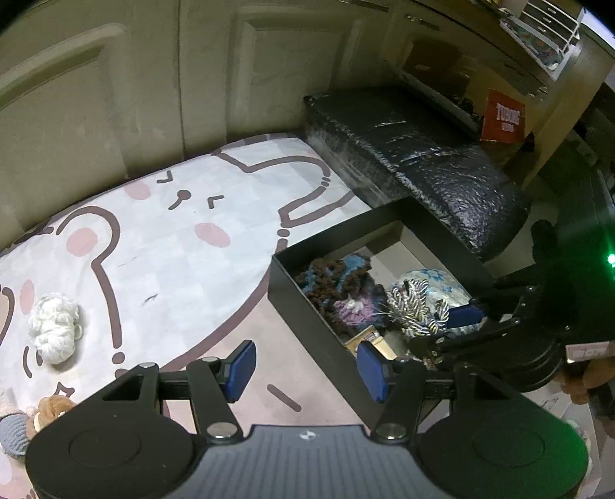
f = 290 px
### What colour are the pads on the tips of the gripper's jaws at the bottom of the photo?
Bright blue

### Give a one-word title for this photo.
Gripper

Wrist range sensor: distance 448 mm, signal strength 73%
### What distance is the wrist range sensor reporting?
The wrist range sensor is reporting 448 mm.

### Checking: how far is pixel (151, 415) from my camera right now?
2.5 inches

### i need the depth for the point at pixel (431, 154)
14.6 inches

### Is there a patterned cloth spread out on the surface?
Yes, there is.

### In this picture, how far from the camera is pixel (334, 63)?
14.2 inches

